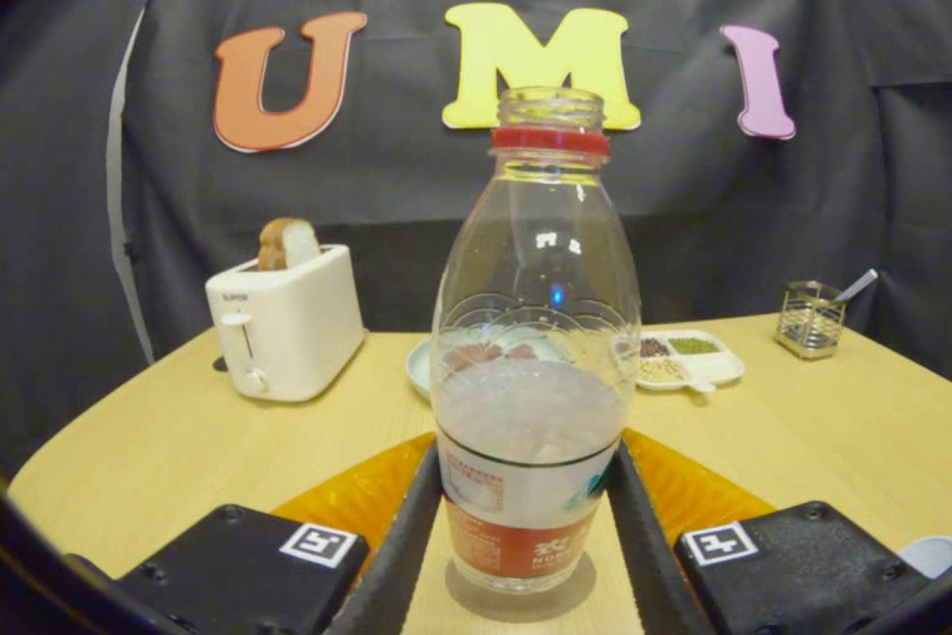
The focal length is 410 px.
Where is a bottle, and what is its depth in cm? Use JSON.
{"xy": [536, 314], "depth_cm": 9.6}
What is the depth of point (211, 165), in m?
0.576
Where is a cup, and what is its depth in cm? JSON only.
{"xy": [809, 311], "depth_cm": 47.4}
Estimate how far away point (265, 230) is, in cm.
42.7
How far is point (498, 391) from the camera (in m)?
0.098
